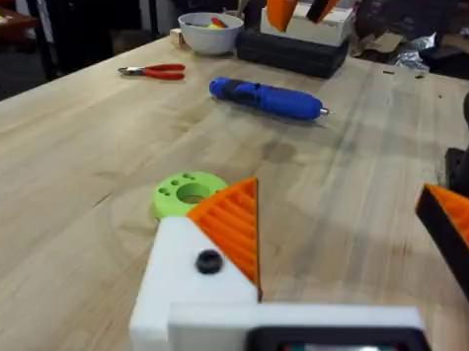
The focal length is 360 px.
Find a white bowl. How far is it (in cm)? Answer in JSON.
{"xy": [209, 31], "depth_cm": 79.1}
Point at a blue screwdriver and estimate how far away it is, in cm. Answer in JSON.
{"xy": [267, 98], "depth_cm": 61.0}
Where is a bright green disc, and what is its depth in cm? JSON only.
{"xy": [186, 191], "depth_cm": 42.3}
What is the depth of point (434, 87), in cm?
80.6
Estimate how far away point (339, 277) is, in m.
0.354
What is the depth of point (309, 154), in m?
0.536
